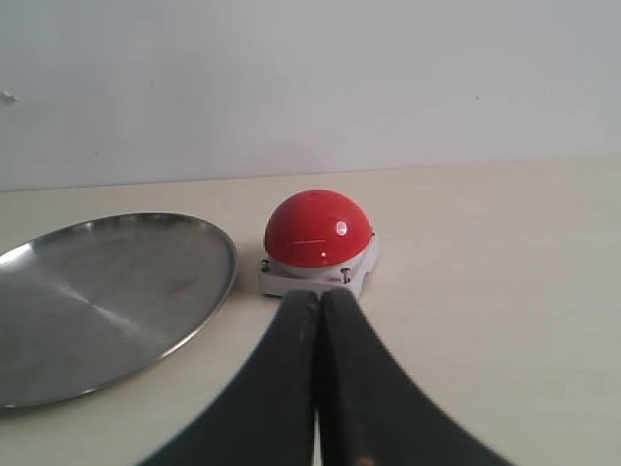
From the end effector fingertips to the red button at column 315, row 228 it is 346 millimeters.
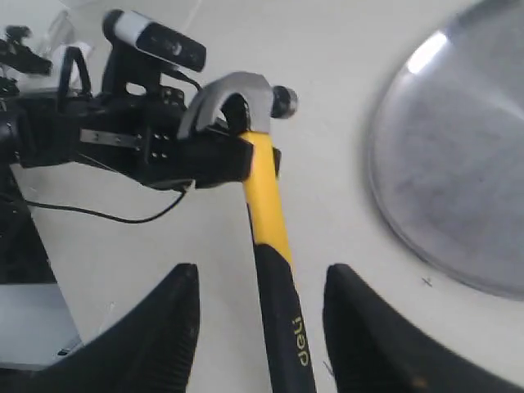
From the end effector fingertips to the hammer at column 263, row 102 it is 156 millimeters.
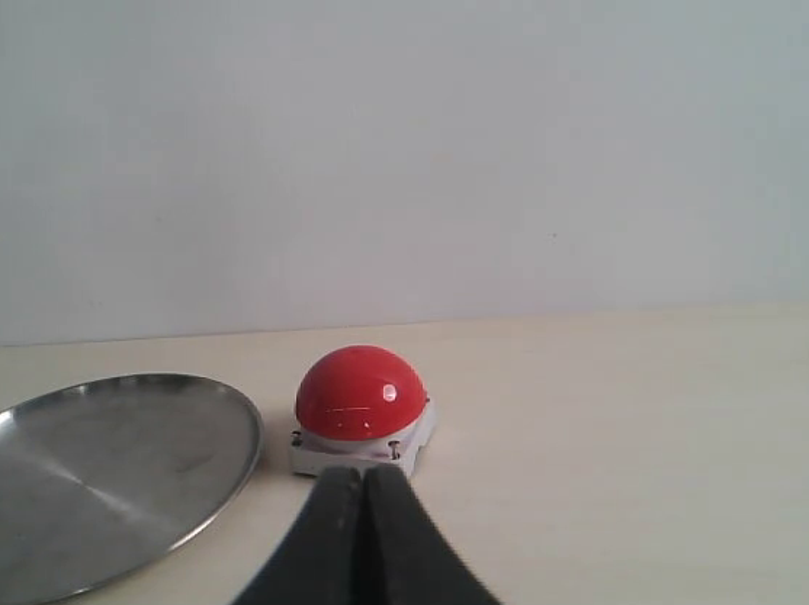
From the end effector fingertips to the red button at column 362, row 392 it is 345 millimeters.
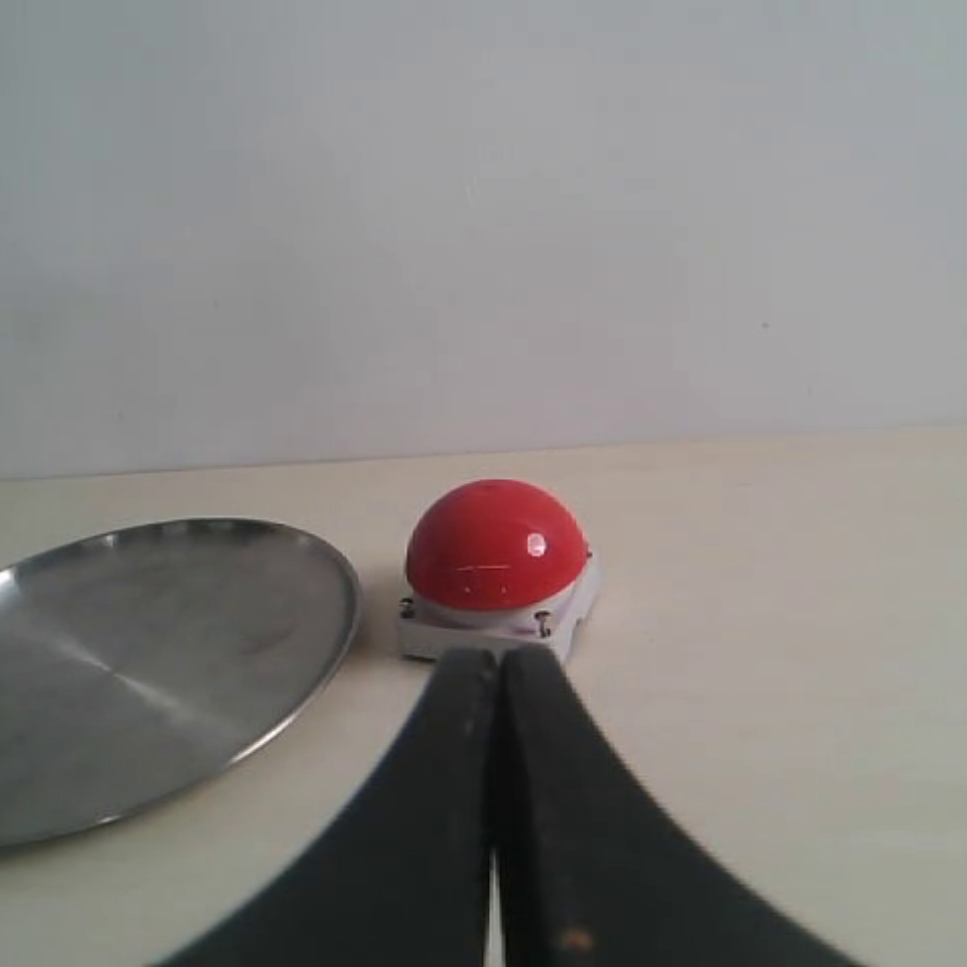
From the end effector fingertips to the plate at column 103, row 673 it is 441 millimeters.
